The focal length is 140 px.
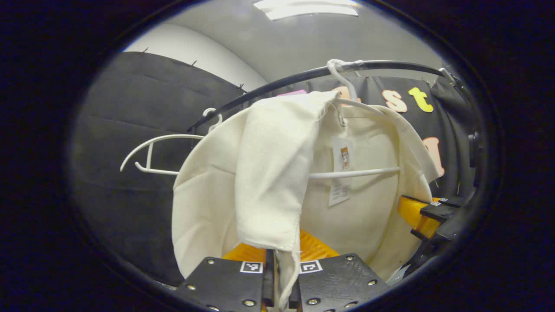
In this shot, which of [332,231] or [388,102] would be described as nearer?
[332,231]

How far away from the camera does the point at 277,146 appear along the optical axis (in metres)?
0.099

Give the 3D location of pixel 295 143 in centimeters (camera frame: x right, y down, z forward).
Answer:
(1.3, -1.2, 9.8)

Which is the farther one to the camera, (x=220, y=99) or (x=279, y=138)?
(x=220, y=99)

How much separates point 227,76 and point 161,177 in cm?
158.9

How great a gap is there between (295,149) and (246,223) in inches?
2.61

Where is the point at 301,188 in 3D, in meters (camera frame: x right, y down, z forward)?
(0.017, 0.025, 0.097)

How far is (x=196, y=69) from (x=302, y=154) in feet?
4.804

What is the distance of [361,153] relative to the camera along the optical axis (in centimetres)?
17.8

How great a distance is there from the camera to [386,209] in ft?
0.500

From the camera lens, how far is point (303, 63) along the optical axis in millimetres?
1816

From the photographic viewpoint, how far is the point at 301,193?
9.6 cm

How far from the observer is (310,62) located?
1.771 meters

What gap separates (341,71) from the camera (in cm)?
17.0

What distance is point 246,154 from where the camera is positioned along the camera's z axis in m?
0.099

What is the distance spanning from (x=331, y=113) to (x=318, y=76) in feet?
0.342

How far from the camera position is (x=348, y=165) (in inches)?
6.75

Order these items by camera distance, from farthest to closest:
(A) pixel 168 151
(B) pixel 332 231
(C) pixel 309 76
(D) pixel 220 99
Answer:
(D) pixel 220 99 > (A) pixel 168 151 > (C) pixel 309 76 > (B) pixel 332 231

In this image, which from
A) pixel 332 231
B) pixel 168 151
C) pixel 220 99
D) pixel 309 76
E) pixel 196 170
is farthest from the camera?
pixel 220 99

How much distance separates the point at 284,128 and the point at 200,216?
121 mm

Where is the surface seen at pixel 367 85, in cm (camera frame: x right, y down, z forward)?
(77.2, -70.2, 83.4)

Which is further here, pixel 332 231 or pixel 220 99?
pixel 220 99

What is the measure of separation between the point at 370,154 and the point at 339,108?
0.090 meters
